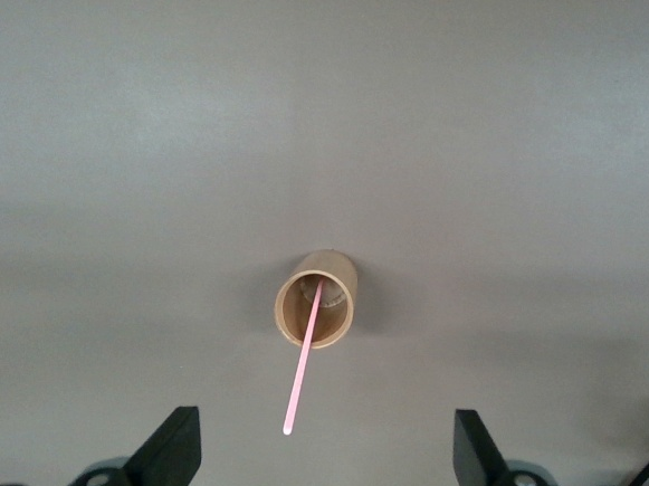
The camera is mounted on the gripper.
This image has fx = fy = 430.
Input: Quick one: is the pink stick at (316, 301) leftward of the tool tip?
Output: Yes.
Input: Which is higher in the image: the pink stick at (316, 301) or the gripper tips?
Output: The pink stick at (316, 301).
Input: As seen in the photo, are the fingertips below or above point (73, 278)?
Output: Below.
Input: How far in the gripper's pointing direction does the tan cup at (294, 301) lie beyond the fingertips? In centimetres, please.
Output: 32.6
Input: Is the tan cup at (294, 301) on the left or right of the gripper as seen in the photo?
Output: left
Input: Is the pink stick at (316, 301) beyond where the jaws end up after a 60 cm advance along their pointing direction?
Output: No.
